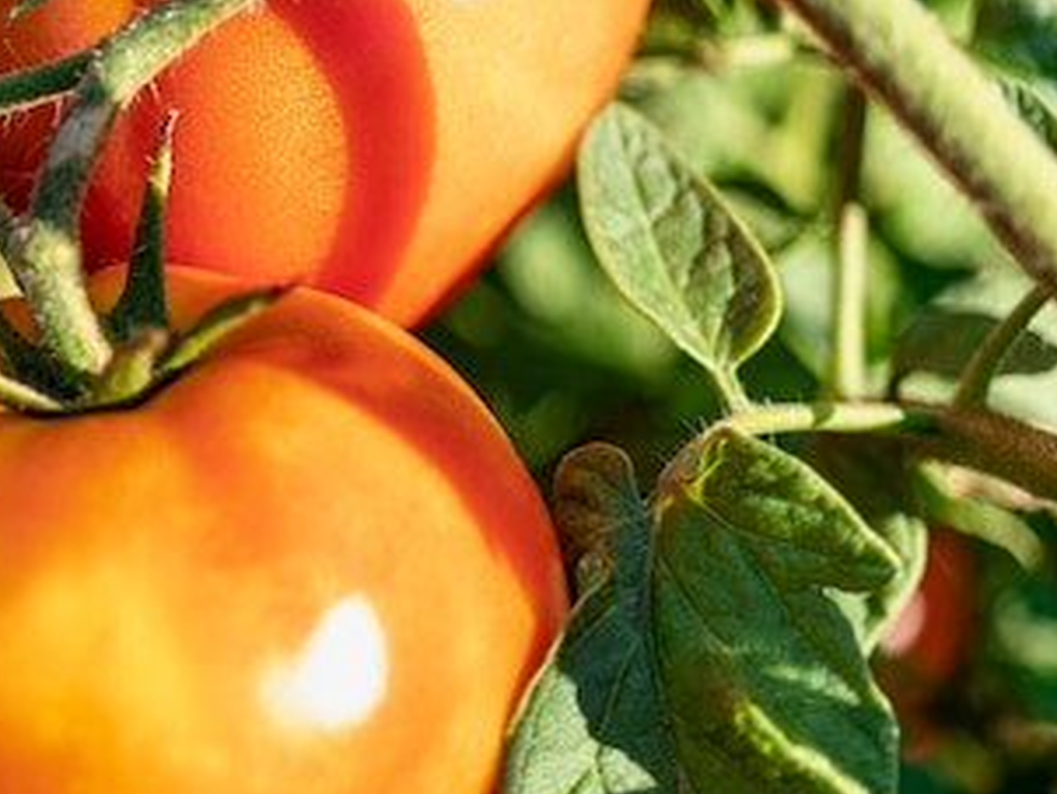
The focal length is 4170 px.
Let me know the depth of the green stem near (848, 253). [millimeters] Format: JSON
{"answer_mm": 438}

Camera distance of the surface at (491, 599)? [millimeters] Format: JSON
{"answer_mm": 373}

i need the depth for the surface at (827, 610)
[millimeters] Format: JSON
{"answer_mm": 371}

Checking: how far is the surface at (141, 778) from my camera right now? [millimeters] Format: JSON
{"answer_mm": 358}

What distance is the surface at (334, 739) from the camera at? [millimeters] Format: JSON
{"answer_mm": 362}

